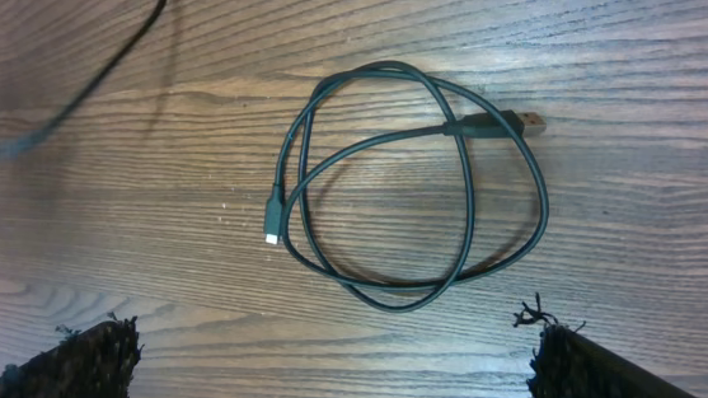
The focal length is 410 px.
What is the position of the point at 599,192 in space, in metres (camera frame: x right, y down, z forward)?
(0.119, -0.003, 0.204)

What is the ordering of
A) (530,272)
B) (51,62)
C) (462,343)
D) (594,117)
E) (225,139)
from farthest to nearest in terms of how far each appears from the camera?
1. (51,62)
2. (225,139)
3. (462,343)
4. (530,272)
5. (594,117)

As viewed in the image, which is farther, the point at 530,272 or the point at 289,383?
the point at 289,383

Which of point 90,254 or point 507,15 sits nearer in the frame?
point 507,15

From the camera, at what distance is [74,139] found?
323 millimetres

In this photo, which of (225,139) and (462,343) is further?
(225,139)

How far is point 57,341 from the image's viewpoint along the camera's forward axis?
38.0 centimetres

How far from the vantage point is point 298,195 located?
0.827ft

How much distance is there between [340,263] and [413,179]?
0.07 metres

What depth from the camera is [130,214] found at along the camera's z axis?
1.036 feet

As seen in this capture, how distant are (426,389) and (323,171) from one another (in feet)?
0.49

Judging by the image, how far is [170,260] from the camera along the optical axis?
31.0 centimetres

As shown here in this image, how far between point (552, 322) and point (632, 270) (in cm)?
4.7

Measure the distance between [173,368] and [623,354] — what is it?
0.31 meters

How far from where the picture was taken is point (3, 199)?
1.213ft

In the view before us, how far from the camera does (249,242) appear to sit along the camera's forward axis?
281 mm

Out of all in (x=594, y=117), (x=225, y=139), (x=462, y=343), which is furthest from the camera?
(x=225, y=139)

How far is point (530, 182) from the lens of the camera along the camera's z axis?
213 millimetres

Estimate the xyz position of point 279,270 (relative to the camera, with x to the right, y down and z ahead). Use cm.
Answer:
(-5.1, 4.8, 27.7)

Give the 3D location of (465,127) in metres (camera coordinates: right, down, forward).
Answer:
(0.058, -0.037, 0.215)

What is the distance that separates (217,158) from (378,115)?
0.12 metres

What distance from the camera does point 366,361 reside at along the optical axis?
266 mm

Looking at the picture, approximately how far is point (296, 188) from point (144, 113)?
137 millimetres
